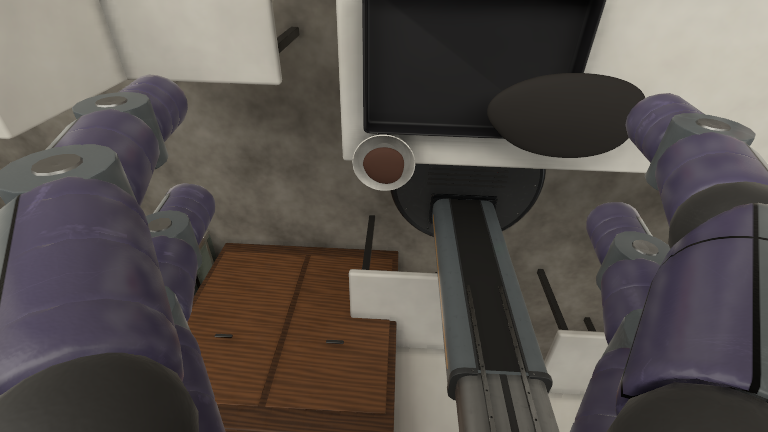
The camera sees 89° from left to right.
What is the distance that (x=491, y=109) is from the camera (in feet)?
2.474

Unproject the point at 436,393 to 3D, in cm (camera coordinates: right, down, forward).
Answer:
(21.5, 72.6, 159.6)

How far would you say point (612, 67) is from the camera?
777 mm

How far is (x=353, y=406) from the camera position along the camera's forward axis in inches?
53.36

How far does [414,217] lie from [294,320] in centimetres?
66.9

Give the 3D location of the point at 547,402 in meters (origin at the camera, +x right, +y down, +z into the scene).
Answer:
(0.364, 0.415, 0.868)

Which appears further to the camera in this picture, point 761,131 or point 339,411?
point 339,411

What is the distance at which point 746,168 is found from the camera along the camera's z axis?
86 millimetres

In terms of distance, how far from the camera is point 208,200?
16.2cm

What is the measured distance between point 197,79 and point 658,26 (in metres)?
1.110

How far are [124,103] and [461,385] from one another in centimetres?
93.6

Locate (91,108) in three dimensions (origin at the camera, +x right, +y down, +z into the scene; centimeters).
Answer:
(-8.1, -3.0, 10.8)

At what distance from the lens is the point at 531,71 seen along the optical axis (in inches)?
30.85

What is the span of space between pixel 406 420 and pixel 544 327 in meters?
1.223

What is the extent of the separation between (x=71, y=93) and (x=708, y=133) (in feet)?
3.945

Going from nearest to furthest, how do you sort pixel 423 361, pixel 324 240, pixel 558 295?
1. pixel 423 361
2. pixel 324 240
3. pixel 558 295

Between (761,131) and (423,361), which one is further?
(423,361)

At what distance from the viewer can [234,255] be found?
6.484 feet

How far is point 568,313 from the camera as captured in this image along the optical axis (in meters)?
2.266

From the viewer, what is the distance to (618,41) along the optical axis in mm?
749

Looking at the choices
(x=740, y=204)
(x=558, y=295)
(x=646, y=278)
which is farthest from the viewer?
(x=558, y=295)

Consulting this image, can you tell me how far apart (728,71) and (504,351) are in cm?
75.3
